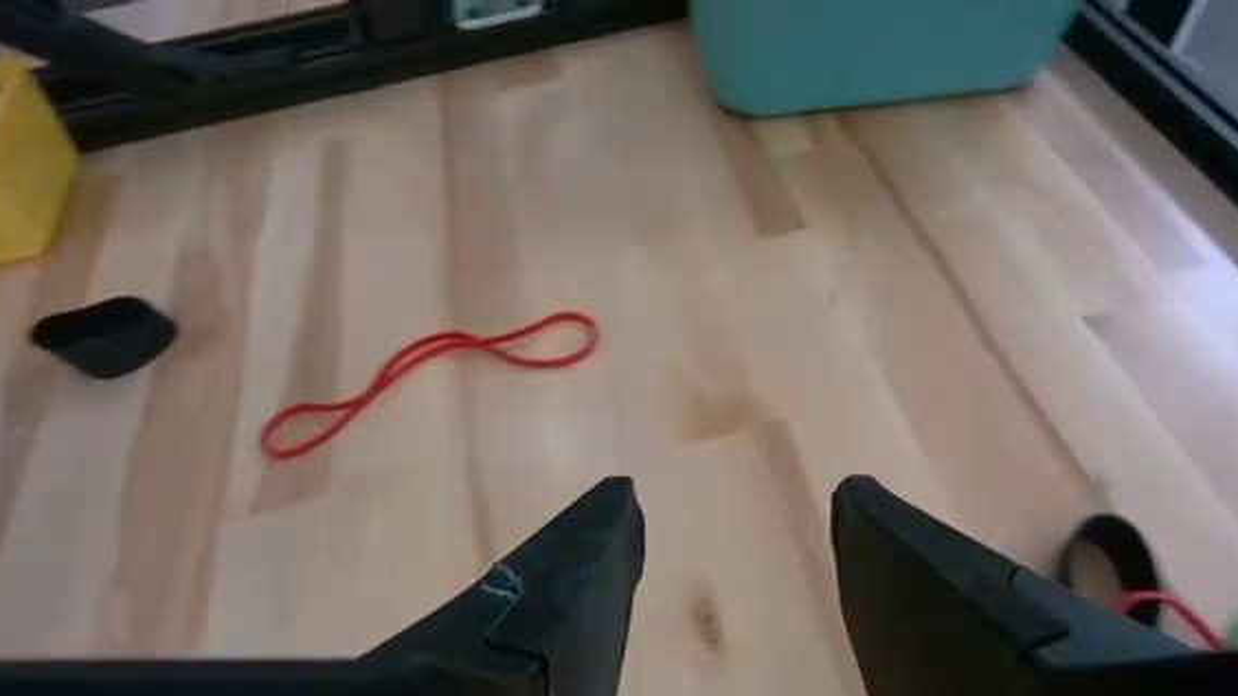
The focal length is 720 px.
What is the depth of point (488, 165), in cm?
38.2
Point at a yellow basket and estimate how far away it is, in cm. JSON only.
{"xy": [27, 146], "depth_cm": 37.0}
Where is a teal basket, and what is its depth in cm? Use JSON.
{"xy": [802, 55], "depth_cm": 34.4}
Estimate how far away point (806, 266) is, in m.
0.320
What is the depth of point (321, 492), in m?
0.276
